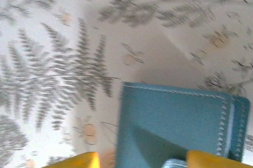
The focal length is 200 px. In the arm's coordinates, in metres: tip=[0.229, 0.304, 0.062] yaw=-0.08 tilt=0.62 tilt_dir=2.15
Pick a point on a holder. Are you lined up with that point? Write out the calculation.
Holder: pixel (175, 122)
Going straight down, the gripper lands at: (163, 146)
Offset right in the image ≈ 0.008 m
Offset up in the image ≈ 0.015 m
Image right, in the arm's axes = (cos(yaw), sin(yaw)) = (cos(-0.08), sin(-0.08)) = (0.997, -0.080)
Image up, in the arm's axes = (-sin(yaw), cos(yaw)) = (0.080, 0.997)
Move = offset right * image right + offset up * image up = 0.008 * (0.997, -0.080) + 0.015 * (0.080, 0.997) = (0.009, 0.014) m
Goal = tip + move = (0.229, 0.304) + (0.009, 0.014) = (0.238, 0.318) m
Distance to move = sqrt(0.009^2 + 0.014^2) = 0.017 m
Lined up (within 0.02 m)? 0.017 < 0.02, so yes
